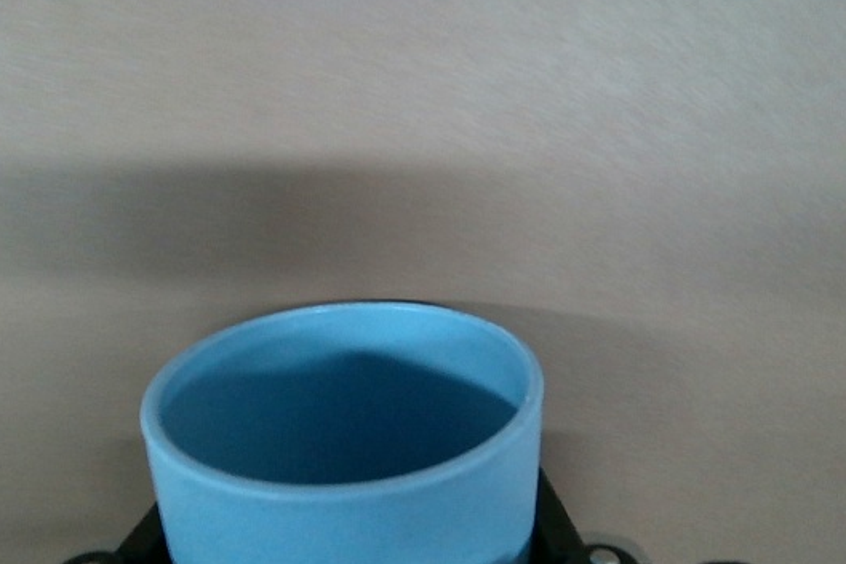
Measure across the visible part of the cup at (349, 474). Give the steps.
Actual size: about 7.1 cm
Edge pixels: (152, 474), (536, 474)
Size in pixels = 536 - 152 = 384 px
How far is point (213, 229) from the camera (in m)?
0.159
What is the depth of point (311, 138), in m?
0.153
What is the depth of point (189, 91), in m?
0.152
